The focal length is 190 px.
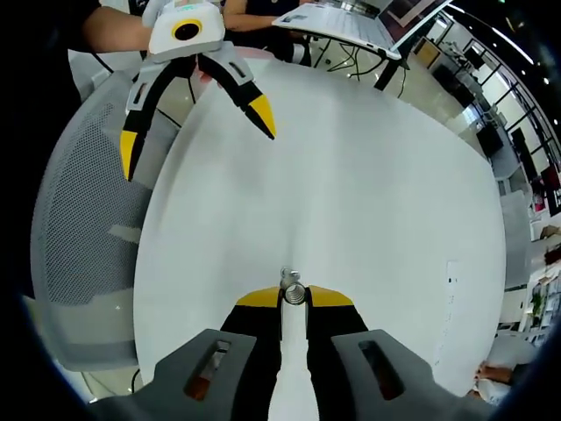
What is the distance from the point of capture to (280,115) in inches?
12.21

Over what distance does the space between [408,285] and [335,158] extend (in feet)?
0.834

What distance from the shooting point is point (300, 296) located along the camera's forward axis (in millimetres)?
115

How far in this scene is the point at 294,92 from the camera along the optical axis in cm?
33.8

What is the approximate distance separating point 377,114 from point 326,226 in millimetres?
308

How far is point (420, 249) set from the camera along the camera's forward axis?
272 millimetres

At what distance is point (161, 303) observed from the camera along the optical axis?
188mm

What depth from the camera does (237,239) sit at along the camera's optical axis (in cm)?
23.4

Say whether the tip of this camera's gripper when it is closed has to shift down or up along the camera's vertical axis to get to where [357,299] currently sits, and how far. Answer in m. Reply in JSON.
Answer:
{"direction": "down", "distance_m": 0.072}

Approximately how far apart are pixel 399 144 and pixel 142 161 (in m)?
0.500

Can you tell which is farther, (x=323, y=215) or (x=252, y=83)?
(x=323, y=215)

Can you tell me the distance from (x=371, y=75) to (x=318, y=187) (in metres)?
1.992

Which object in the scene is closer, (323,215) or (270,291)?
(270,291)

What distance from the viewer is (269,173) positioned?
0.270 m

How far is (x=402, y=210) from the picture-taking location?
289 millimetres

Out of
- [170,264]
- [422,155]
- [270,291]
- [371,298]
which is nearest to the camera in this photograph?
[270,291]

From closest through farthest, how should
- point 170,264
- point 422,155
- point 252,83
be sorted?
point 252,83 → point 170,264 → point 422,155

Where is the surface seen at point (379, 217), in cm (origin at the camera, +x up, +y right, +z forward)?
(-1.8, 14.7, 27.7)

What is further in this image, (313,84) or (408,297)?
(313,84)

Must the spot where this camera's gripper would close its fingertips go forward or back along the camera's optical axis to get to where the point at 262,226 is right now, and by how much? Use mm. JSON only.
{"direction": "forward", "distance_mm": 120}

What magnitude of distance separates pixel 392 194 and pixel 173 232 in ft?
1.173

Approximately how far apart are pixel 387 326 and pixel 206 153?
15.87 inches

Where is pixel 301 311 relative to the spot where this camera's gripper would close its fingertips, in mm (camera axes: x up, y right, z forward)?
(-76, 14, 92)

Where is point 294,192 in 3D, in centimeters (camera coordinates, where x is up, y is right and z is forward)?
(2.1, 0.8, 26.7)

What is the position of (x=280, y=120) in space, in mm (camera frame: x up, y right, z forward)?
(154, -15, 306)

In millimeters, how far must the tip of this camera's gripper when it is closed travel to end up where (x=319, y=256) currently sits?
125

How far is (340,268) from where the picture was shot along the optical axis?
24.3cm
